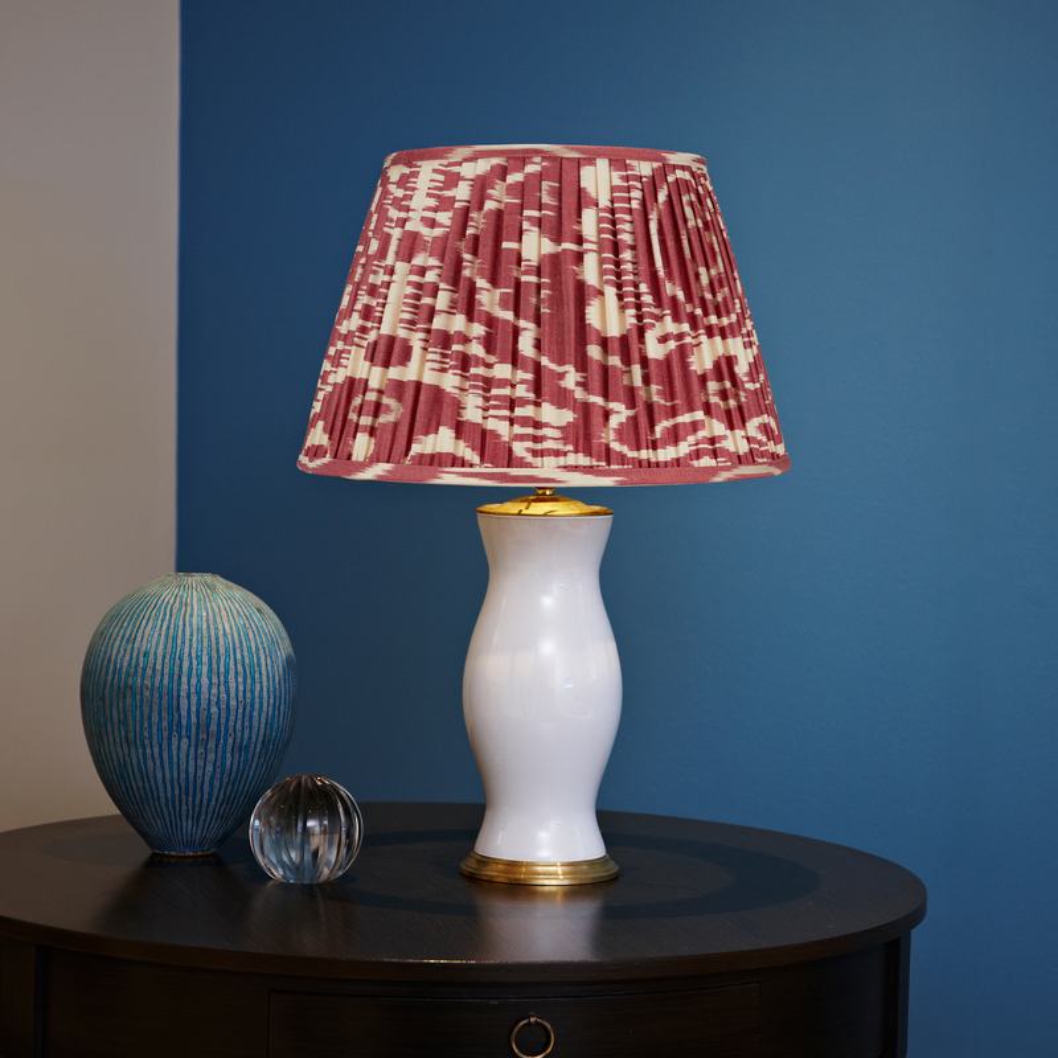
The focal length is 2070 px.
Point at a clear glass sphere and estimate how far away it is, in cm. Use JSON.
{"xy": [306, 829], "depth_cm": 170.1}
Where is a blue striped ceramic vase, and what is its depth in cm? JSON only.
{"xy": [187, 708], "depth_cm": 175.0}
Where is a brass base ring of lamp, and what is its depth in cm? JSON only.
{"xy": [538, 870], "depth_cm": 171.8}
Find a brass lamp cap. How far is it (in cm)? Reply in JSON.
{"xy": [544, 505], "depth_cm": 173.0}
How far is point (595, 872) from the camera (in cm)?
173.0
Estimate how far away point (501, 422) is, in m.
1.573
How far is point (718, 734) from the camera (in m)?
2.341
